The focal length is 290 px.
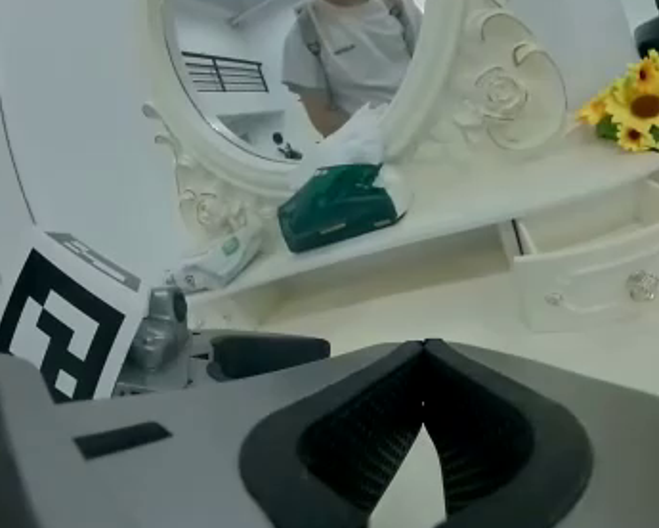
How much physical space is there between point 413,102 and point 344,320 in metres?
0.286

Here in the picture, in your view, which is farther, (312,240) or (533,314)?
(312,240)

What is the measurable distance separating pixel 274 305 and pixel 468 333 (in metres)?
0.339

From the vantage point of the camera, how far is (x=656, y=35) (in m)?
0.172

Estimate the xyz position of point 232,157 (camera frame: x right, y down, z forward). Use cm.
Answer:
(-16.2, -16.1, 45.5)

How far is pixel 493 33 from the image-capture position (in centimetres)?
22.9

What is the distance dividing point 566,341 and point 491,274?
0.130 meters

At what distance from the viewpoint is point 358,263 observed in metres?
0.462

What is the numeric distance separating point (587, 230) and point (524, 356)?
150mm

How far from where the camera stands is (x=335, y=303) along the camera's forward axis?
429 mm

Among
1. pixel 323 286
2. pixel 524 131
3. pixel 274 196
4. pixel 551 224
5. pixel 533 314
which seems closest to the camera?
pixel 533 314

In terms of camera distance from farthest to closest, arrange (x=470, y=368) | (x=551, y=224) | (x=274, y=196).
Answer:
1. (x=274, y=196)
2. (x=551, y=224)
3. (x=470, y=368)

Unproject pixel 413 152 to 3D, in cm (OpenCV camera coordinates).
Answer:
(10.5, -14.5, 34.6)

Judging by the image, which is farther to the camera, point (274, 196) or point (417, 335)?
point (274, 196)

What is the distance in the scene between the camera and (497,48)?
0.782ft

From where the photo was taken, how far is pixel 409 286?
369 mm

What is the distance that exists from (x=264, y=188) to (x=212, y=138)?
0.432ft

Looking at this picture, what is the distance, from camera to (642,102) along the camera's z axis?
0.151 meters

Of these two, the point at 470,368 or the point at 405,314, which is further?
the point at 405,314

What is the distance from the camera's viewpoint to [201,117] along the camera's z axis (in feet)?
1.522

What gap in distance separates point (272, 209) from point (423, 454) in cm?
39.1

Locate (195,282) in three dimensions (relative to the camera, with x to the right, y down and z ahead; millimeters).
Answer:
(-190, 29, 427)

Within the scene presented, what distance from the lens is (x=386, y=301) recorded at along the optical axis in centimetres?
36.8
